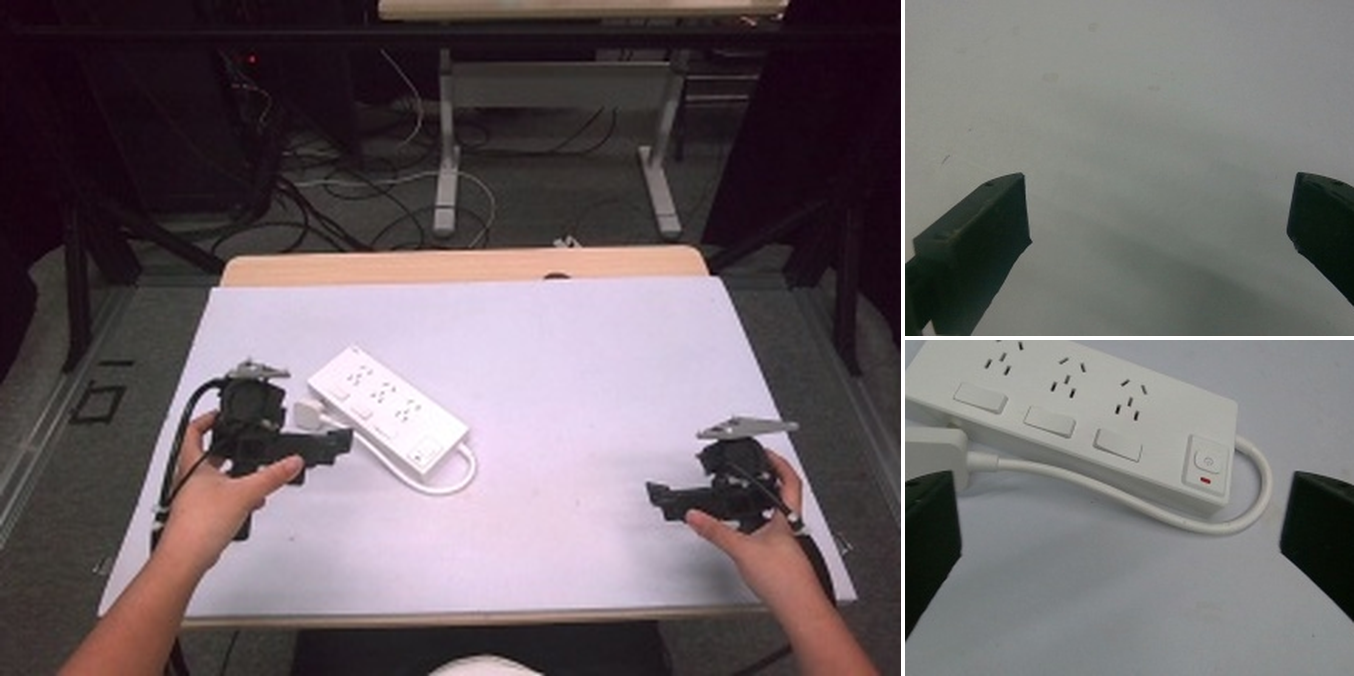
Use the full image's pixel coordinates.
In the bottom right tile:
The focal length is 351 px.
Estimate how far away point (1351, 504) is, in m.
0.076
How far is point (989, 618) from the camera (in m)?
0.187
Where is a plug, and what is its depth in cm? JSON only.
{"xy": [933, 449], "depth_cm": 18.3}
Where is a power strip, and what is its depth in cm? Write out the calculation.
Pixel: (1065, 408)
Opposite edges: (919, 354), (1231, 463)
Apparent size = √((1231 − 919)² + (463 − 354)²) = 330 px
Physical size ≈ 21.0 cm
Distance from the camera = focal length × physical size / apparent size = 351 × 21.0 / 330 = 22.3 cm
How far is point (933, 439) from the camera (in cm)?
18.3
